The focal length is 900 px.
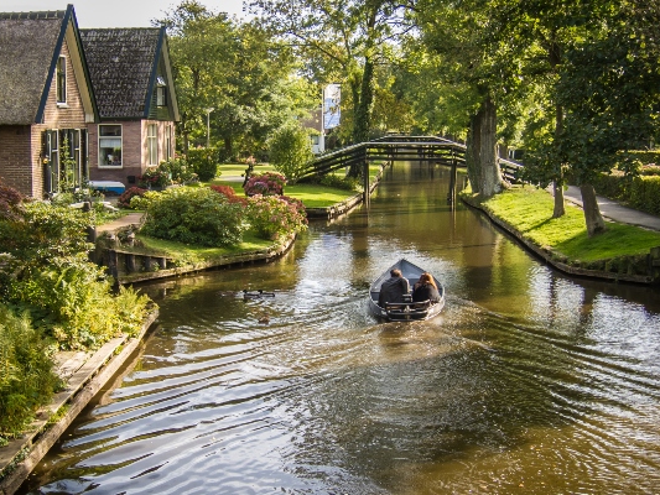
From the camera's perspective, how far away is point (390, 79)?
190 ft

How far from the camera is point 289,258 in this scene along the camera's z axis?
1173 inches

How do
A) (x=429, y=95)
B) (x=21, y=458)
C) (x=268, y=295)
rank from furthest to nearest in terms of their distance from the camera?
(x=429, y=95) > (x=268, y=295) > (x=21, y=458)

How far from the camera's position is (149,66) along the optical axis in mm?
40896

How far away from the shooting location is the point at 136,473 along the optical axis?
11.6 metres

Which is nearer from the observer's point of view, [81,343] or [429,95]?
[81,343]

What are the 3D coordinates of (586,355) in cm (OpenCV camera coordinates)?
(498, 211, 1766)

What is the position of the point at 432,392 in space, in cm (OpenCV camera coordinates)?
(170, 242, 1498)

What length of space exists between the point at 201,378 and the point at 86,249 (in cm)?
448

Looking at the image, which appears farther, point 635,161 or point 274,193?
point 274,193

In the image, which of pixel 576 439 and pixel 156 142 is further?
pixel 156 142

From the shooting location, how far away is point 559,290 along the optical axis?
80.2 ft

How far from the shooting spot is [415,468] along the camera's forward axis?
11.9 meters

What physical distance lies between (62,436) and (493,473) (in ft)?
20.0

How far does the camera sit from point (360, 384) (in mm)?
15389

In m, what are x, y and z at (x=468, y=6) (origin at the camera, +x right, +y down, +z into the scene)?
(4.87, -8.47, 31.76)

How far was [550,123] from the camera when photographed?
137 ft

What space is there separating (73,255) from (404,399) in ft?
23.9

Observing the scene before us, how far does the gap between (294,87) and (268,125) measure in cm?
536

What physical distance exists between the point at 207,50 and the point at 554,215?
31.3 meters

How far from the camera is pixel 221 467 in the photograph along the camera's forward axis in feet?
39.1

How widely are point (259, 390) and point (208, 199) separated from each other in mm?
14970

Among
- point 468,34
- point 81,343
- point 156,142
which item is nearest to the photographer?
point 81,343
